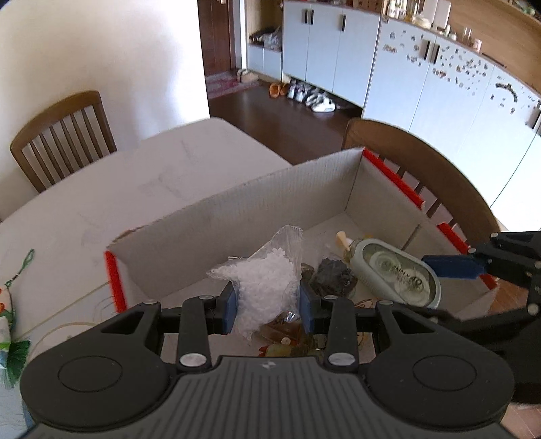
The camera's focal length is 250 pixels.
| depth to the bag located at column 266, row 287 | 14.5 cm |
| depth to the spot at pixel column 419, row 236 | 23.1 cm |
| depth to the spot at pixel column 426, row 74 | 118.0 cm |
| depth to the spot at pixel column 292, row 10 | 163.9 cm |
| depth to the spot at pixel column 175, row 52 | 90.4 cm |
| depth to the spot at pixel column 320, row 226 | 32.6 cm |
